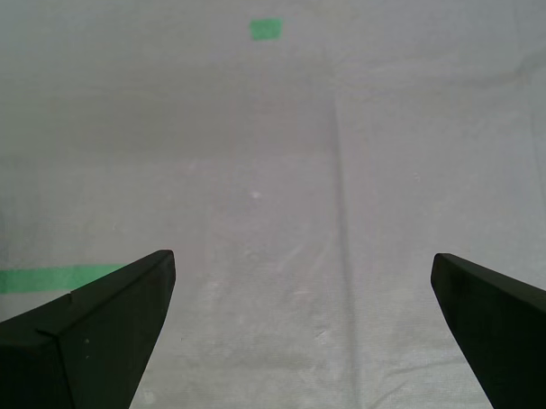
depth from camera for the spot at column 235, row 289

~281 mm

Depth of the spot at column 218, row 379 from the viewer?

~272 mm

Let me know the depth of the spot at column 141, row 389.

~271 mm

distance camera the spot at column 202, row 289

~281 mm

